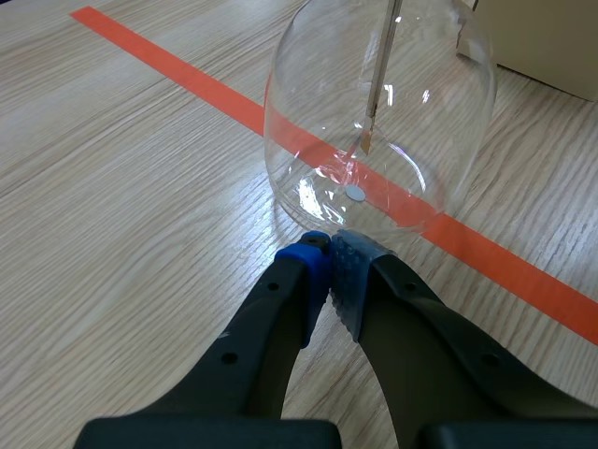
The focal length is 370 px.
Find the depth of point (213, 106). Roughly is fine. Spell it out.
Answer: Two hundred thirty-seven millimetres
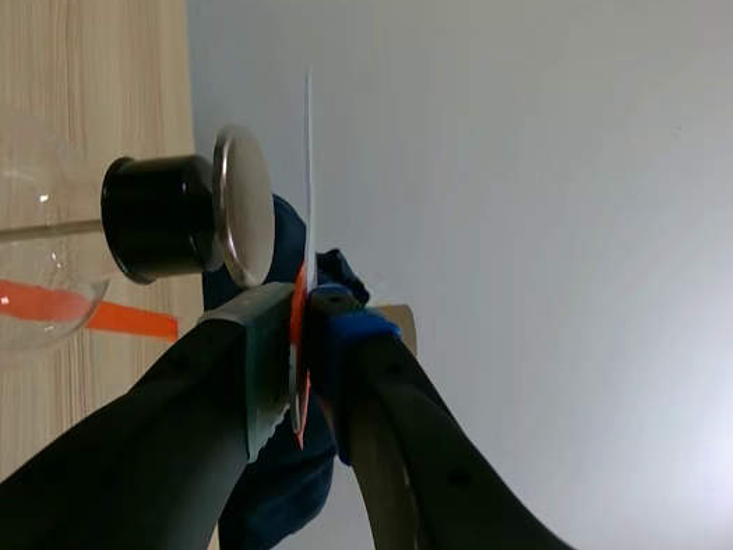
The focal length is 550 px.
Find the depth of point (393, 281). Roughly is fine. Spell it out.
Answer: One thousand one hundred fourteen millimetres
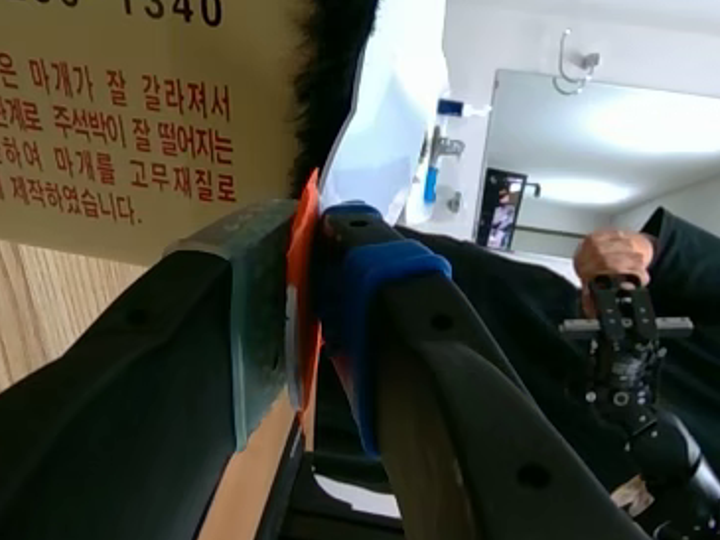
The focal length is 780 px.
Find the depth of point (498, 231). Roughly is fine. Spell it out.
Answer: Two thousand five hundred ninety-eight millimetres
